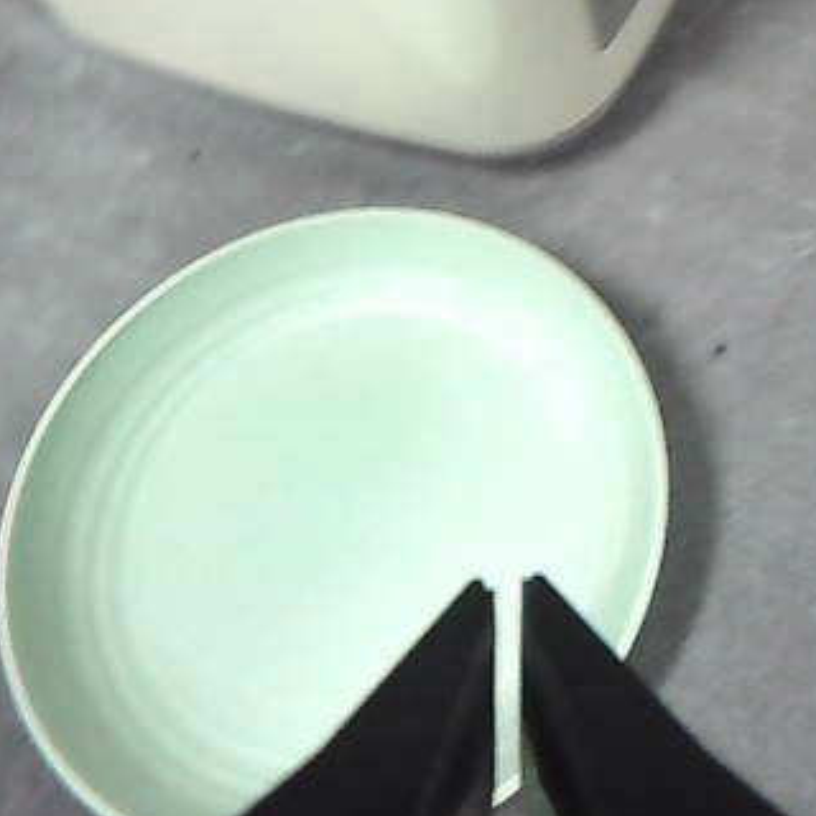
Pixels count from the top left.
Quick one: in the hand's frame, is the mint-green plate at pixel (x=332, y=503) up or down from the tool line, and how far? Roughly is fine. 10 cm down
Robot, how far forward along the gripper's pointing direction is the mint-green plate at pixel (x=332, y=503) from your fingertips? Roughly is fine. approx. 21 cm
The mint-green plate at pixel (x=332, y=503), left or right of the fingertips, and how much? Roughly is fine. 5 cm left
